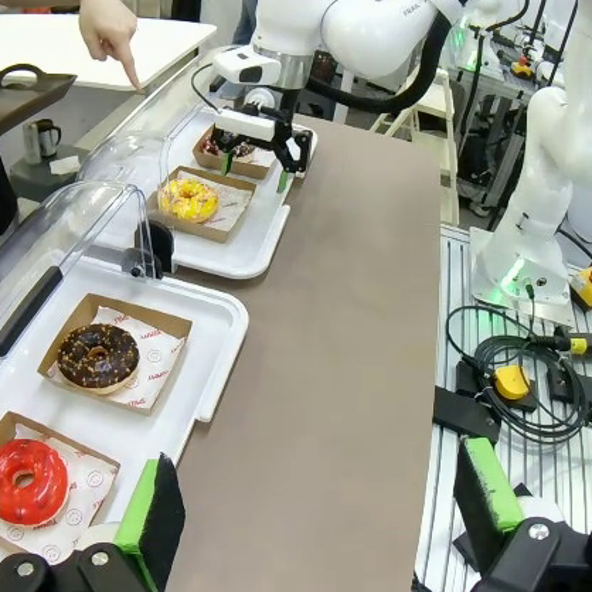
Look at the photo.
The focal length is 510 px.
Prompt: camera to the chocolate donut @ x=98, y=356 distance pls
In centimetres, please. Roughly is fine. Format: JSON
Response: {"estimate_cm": 56}

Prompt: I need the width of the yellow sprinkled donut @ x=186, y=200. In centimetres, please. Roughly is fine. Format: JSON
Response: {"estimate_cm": 9}

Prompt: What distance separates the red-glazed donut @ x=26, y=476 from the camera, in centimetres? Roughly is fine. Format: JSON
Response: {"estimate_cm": 45}

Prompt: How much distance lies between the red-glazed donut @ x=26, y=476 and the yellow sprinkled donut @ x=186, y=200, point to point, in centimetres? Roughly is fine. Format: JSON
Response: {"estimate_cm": 46}

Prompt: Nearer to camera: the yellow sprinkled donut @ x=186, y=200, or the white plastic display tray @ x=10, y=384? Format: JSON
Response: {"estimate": "white plastic display tray"}

